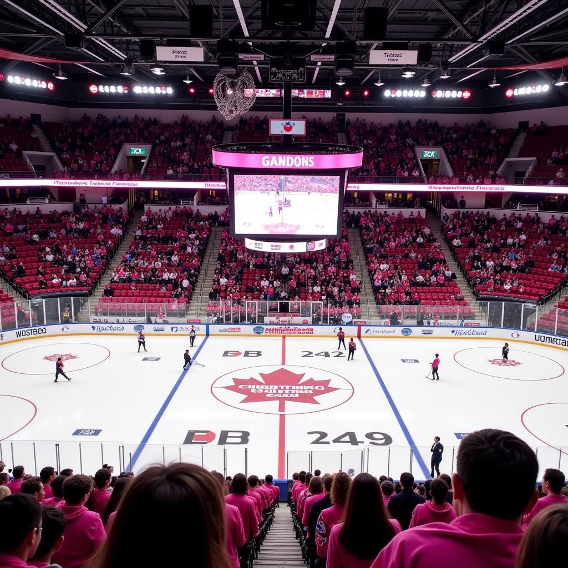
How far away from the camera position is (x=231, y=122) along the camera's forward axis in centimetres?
4041

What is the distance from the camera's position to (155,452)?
1109 centimetres

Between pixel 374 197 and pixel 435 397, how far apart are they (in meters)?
22.6

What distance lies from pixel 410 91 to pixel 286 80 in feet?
63.8

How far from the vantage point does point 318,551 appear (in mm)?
4848

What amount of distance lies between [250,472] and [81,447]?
14.1ft

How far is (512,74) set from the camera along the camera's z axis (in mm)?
34688

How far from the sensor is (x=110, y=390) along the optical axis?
60.1 feet

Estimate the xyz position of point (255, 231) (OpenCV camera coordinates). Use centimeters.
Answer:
(-108, -204, 1894)

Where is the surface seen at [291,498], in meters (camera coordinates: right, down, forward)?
(0.17, 4.96, 11.33)

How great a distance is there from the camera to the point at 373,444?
14094mm

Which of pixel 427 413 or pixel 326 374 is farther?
pixel 326 374

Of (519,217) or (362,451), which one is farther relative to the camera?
(519,217)

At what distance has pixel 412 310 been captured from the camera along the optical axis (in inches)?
1055

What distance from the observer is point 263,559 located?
25.1 ft

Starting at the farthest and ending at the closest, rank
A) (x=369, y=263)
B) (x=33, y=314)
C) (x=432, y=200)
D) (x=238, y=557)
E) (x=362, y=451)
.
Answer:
(x=432, y=200), (x=369, y=263), (x=33, y=314), (x=362, y=451), (x=238, y=557)

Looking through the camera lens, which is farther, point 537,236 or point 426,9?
point 537,236

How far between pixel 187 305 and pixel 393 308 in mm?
11412

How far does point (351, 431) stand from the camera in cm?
1504

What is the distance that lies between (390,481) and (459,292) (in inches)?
903

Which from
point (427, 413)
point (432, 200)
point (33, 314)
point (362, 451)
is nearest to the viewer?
point (362, 451)

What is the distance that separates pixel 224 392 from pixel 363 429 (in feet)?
18.0

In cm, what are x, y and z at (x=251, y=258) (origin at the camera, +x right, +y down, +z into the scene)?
(-209, -166, 3156)
